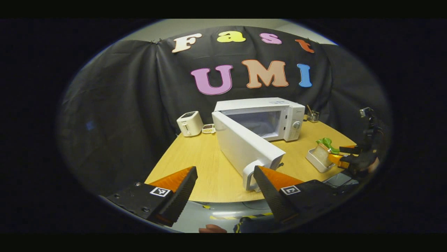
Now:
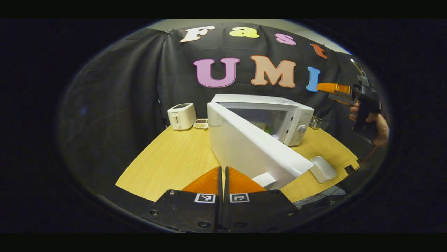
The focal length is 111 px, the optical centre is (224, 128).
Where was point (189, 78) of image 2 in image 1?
[189, 88]
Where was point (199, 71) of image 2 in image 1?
[197, 81]
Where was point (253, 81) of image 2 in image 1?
[248, 85]
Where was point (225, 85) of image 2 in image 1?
[224, 91]
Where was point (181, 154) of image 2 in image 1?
[195, 157]
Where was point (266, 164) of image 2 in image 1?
[258, 158]
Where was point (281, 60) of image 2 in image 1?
[271, 61]
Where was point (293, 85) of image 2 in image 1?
[286, 84]
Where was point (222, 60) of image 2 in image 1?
[216, 68]
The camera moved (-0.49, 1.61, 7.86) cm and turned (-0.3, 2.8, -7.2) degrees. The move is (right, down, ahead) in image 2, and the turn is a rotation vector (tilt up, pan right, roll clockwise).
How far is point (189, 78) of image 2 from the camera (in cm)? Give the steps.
In image 1: (189, 88)
Lens distortion: too large to triangulate
Depth ≈ 65.4 cm
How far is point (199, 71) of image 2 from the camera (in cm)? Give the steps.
In image 1: (197, 81)
Lens distortion: too large to triangulate
Depth ≈ 63.2 cm
